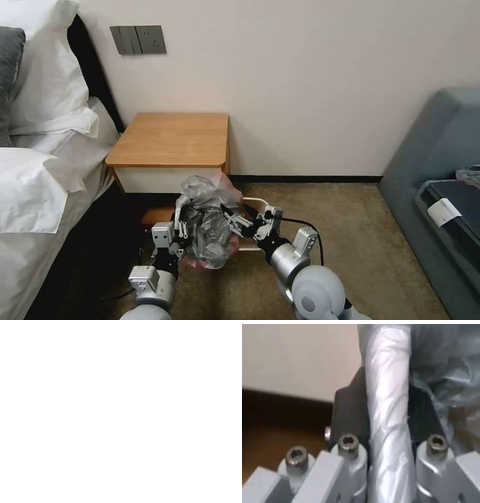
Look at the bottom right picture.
For this image, determine the depth of the garbage bag at (388, 367).
Answer: About 11.1 cm.
What's the distance to point (387, 483) from the camera position?
Answer: Close to 9.9 cm.
Is point (429, 336) farther from the camera than point (328, 347), or is it the other way around?
Answer: Point (328, 347) is farther.
Next: point (368, 490) or point (444, 342), which is closer to the camera?
Answer: Point (368, 490) is closest.
Please tell me the depth of point (324, 330) as seen from the camera.
Answer: It's 27.0 cm away.
Let me know the depth of point (447, 371).
Answer: The camera is 16.1 cm from point (447, 371).
